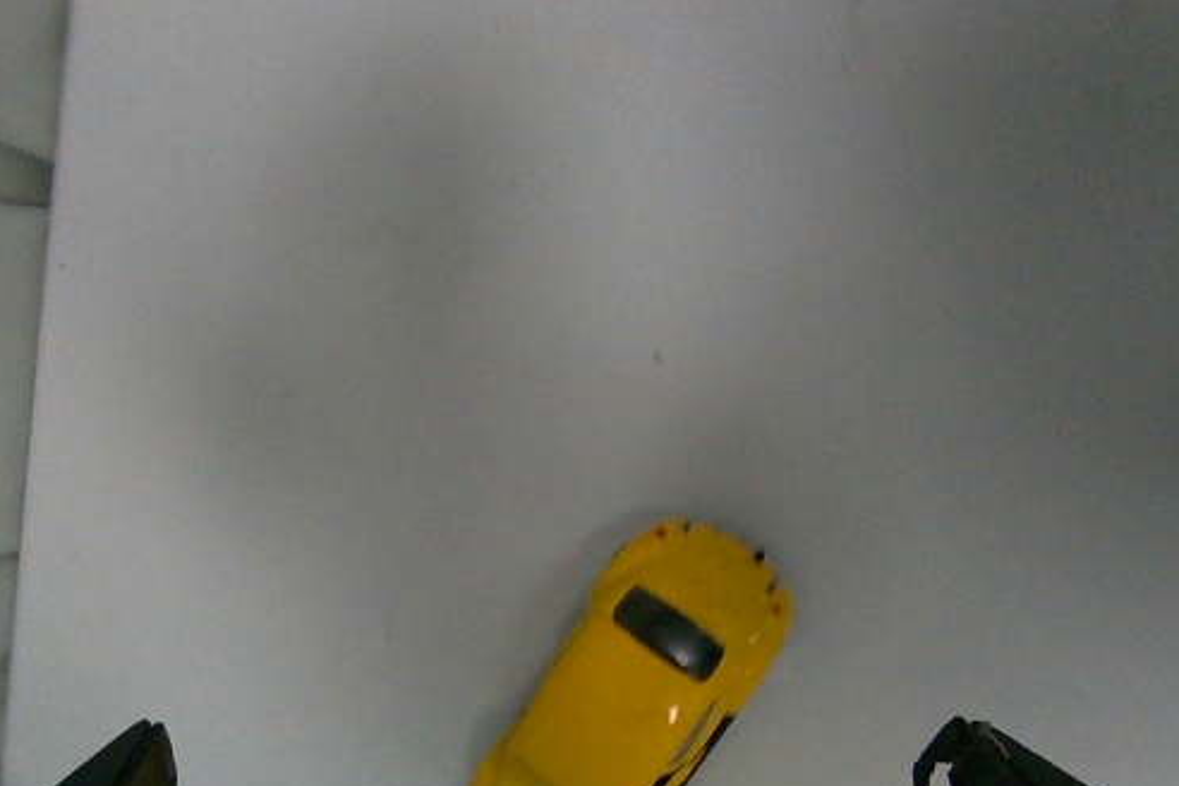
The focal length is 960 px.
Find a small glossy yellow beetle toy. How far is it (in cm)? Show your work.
Location: (631, 710)
Edges: (560, 651), (706, 756)
Apparent span = √((706 - 560)² + (756 - 651)²) = 180 px
Real span ≈ 4.3 cm
Depth = focal length · real span / apparent span = 960 · 4.3 / 180 = 22.9 cm
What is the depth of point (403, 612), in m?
0.289
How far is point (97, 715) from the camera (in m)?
0.360
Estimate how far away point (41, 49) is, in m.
0.313
